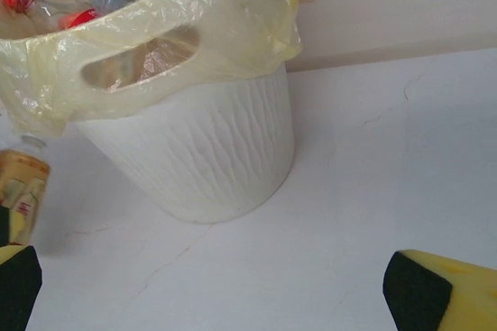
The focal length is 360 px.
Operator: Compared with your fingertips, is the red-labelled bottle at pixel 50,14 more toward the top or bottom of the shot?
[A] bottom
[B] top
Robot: B
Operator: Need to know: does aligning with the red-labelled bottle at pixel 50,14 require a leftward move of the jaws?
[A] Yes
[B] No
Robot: A
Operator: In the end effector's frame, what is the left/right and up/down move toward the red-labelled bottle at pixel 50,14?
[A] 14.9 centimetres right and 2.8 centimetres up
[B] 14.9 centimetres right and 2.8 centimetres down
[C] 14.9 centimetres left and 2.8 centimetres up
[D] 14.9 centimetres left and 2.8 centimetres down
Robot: C
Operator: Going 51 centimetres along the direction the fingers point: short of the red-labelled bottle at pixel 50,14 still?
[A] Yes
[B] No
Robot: B
